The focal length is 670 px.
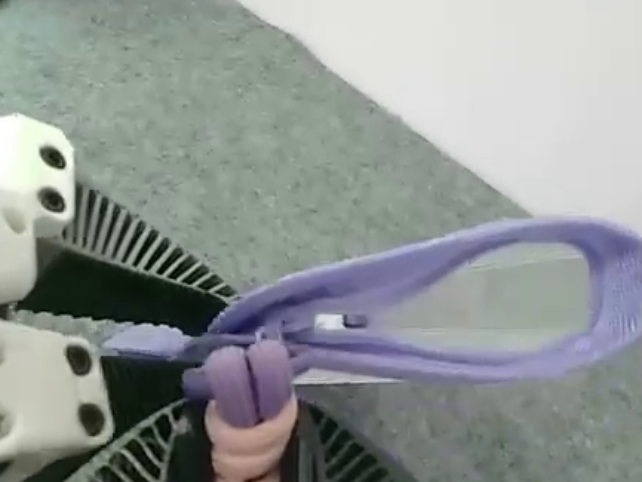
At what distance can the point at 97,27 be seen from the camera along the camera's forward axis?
48.8cm

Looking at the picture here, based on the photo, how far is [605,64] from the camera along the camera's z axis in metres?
0.430

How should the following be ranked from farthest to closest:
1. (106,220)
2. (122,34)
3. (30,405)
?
(122,34) → (106,220) → (30,405)

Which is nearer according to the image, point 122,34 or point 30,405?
point 30,405

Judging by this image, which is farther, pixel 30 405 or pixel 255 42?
pixel 255 42

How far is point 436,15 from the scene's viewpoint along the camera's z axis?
47.8 cm

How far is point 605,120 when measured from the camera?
0.445 m

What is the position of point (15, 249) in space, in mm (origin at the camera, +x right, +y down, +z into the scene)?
(-52, 2, 113)

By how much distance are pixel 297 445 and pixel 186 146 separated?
1.130 ft

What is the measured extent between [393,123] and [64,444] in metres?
0.439

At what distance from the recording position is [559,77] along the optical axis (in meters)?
0.449

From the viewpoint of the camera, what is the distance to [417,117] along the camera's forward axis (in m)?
0.523

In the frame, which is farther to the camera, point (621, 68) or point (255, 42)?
point (255, 42)

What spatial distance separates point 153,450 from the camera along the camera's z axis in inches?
4.16

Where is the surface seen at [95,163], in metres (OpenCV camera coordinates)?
(-0.135, -0.046, 0.399)

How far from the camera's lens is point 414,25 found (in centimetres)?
49.1

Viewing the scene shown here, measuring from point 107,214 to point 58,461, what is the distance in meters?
0.056

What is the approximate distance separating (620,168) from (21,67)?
15.61 inches

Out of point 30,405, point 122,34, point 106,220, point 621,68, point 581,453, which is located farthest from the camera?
point 122,34

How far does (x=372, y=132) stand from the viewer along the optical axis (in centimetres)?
50.6

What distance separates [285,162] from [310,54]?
0.137 metres

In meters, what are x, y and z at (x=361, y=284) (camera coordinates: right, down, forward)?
(0.009, 0.009, 0.146)

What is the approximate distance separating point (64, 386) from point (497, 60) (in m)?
0.414
